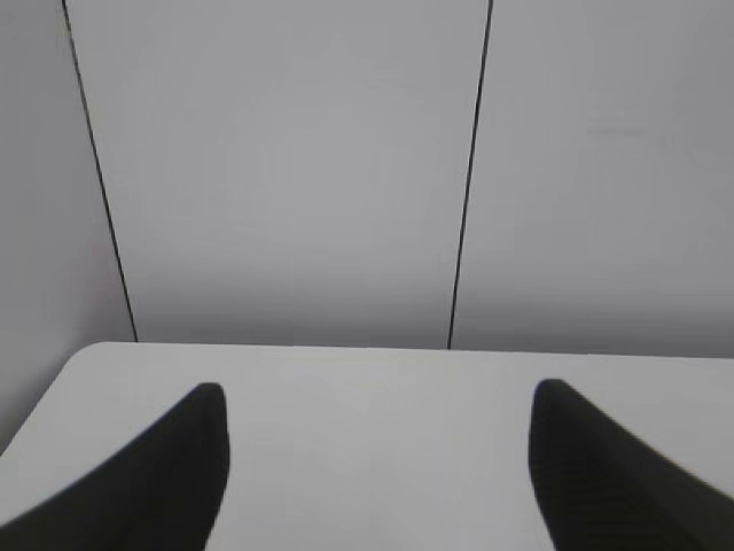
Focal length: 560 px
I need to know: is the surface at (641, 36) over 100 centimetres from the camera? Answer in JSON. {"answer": false}
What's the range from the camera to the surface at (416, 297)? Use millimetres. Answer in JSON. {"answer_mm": 578}
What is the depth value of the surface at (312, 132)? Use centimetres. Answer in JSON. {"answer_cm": 49.2}
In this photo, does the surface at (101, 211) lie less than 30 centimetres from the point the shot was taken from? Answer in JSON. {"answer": false}
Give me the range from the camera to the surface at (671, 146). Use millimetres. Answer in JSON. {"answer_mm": 500}
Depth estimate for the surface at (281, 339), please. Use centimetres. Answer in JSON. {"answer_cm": 60.3}
